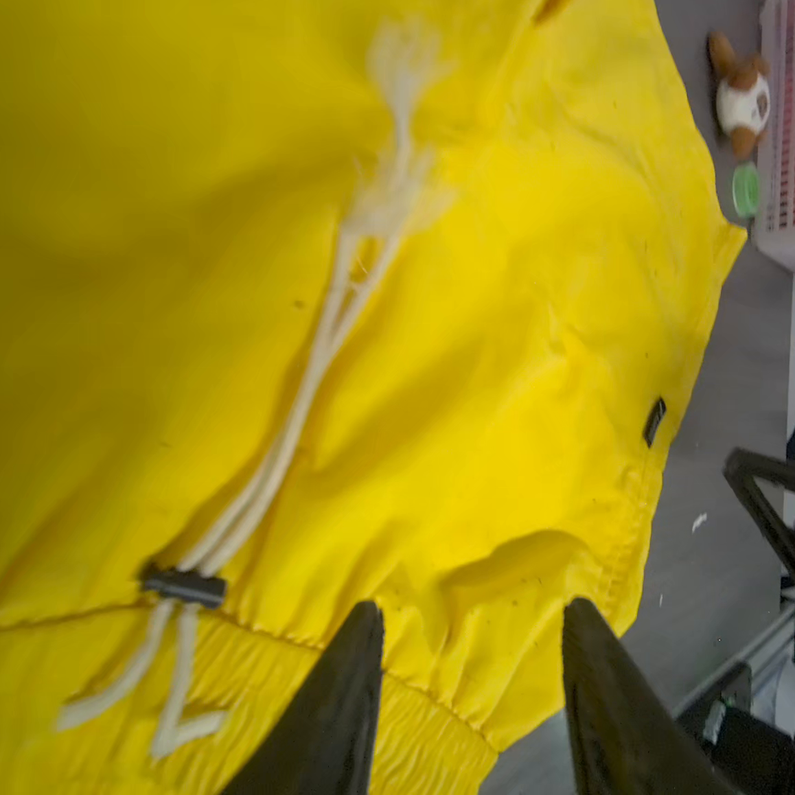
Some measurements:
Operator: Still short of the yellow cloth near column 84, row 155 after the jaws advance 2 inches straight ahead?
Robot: Yes.
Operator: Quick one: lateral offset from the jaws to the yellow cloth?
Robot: Left 4.3 inches.
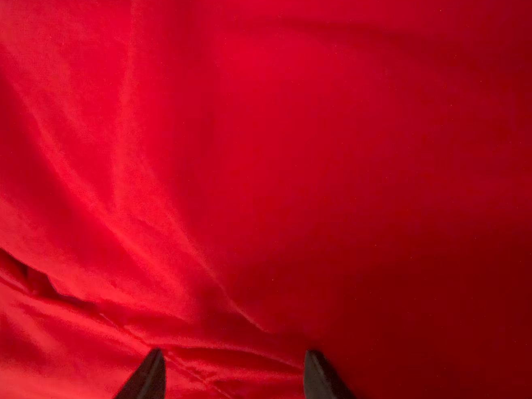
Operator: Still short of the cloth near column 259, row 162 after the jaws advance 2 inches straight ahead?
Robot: No.
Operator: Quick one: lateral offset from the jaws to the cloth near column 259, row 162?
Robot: Right 0.3 inches.
